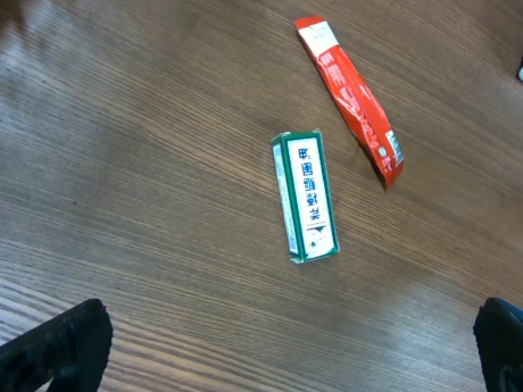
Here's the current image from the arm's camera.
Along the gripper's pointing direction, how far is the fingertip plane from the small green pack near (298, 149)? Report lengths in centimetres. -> 18.6cm or so.
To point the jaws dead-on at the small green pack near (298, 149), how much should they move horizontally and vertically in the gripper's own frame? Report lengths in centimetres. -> Shift 0.2cm right and 2.2cm down.
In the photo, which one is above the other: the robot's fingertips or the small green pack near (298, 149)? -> In the photo, the small green pack near (298, 149) is above the robot's fingertips.
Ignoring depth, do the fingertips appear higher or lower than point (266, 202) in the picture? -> In the picture, the fingertips appear lower than point (266, 202).
